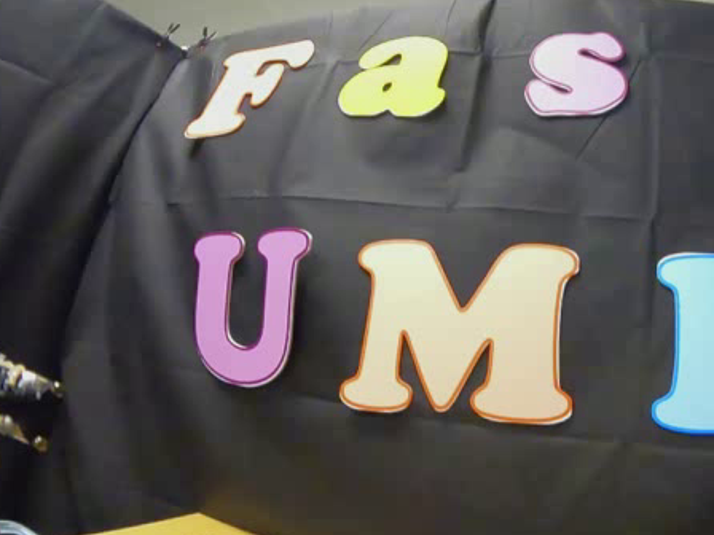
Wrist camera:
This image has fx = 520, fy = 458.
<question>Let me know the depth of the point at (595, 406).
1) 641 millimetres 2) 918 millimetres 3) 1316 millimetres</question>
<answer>1) 641 millimetres</answer>
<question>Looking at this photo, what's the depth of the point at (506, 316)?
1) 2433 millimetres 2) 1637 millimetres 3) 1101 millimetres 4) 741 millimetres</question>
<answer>4) 741 millimetres</answer>
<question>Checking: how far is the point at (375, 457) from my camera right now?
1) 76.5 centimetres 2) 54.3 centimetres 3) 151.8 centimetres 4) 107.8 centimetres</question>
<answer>1) 76.5 centimetres</answer>
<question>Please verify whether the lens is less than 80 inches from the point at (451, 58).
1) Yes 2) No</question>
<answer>1) Yes</answer>
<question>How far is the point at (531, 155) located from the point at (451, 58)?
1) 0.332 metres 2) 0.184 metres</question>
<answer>1) 0.332 metres</answer>
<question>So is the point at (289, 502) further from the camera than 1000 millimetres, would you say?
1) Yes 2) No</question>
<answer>2) No</answer>
